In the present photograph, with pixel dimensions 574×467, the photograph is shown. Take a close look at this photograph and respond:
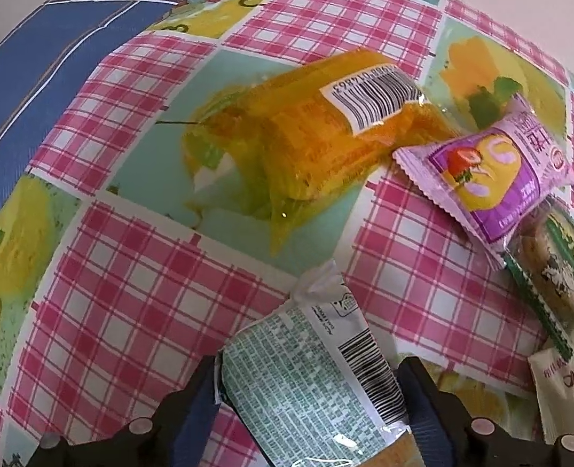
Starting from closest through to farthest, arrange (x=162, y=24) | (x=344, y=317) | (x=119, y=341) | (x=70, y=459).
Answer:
(x=70, y=459), (x=344, y=317), (x=119, y=341), (x=162, y=24)

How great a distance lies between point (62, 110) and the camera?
16.4cm

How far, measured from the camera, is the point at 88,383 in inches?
4.31

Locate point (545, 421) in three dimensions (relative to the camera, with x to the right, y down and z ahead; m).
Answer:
(0.118, 0.082, 0.096)

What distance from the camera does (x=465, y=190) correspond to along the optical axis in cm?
11.8

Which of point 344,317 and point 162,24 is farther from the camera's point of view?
point 162,24

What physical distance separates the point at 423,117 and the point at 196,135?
10.4cm

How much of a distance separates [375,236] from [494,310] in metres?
0.066

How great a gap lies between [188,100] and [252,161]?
0.056 m

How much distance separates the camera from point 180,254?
0.430 ft

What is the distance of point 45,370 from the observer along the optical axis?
0.360 ft

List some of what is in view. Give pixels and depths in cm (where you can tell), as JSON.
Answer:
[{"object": "green-edged clear biscuit wrapper", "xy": [555, 274]}, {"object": "tabletop", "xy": [138, 285], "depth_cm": 12.6}, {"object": "white barcode label", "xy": [372, 97], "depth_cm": 11.3}]

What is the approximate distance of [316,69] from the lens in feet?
0.384

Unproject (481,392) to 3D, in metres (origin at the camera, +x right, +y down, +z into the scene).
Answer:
(0.085, 0.067, 0.112)

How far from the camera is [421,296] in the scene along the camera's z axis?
5.02 inches

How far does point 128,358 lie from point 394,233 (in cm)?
12.4

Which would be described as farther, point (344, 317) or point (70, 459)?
point (344, 317)

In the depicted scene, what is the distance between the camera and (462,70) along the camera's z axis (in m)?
0.177
